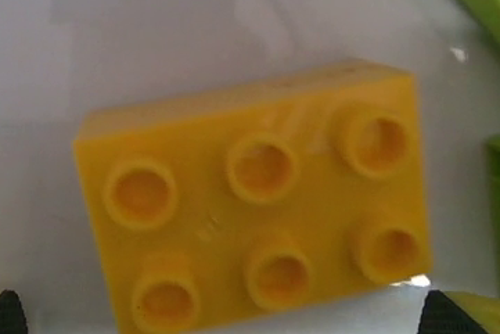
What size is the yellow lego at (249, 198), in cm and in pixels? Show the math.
Physical size: about 4.7 cm
Edge pixels: (94, 232), (422, 162)
Apparent size = sqrt((422 - 94)^2 + (232 - 162)^2) = 335 px
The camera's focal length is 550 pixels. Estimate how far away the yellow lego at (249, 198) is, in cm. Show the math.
Depth = focal length * physical size / apparent size = 550 * 4.7 / 335 = 7.7 cm
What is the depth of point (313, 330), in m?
0.103
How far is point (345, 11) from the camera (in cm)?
9.1
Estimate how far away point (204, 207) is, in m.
0.075
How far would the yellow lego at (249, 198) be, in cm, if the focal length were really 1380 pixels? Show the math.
Depth = focal length * physical size / apparent size = 1380 * 4.7 / 335 = 19.4 cm
